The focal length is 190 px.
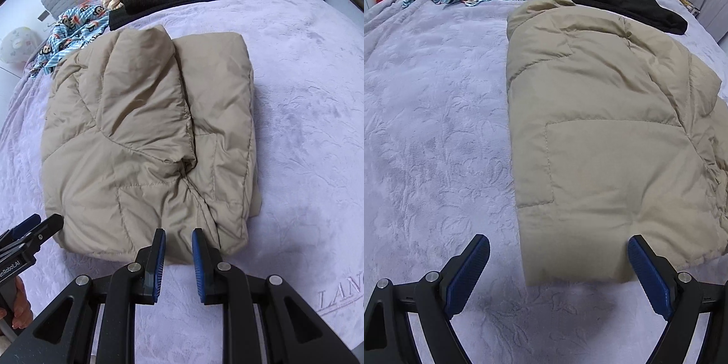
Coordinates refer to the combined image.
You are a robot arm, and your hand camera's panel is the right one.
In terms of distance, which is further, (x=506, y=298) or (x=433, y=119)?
(x=433, y=119)

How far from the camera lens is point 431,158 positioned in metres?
0.209

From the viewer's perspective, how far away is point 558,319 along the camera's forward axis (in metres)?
0.170

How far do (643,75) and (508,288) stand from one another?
24.7 centimetres

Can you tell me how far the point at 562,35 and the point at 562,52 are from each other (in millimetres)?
29

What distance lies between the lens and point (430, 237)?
0.597 feet

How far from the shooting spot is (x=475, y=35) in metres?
0.278

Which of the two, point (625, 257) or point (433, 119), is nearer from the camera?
point (625, 257)

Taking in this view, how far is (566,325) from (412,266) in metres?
0.182

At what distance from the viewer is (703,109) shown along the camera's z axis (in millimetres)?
148

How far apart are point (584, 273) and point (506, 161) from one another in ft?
0.483

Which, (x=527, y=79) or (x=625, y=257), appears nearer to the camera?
(x=625, y=257)

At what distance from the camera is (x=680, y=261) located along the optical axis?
5.06 inches

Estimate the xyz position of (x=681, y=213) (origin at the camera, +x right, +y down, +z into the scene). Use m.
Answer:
(0.114, 0.027, 0.134)

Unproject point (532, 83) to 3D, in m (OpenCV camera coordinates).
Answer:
(-0.013, -0.087, 0.155)

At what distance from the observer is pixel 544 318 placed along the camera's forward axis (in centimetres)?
16.9

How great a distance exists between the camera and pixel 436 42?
0.266 meters
